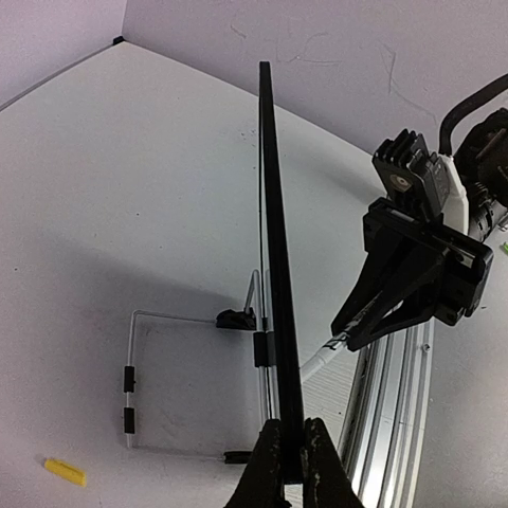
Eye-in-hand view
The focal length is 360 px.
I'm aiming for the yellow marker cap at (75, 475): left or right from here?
Left.

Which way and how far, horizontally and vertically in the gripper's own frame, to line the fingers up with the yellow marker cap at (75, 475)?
210mm left; 213mm down.

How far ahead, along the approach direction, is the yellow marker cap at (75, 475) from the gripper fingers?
About 68mm.

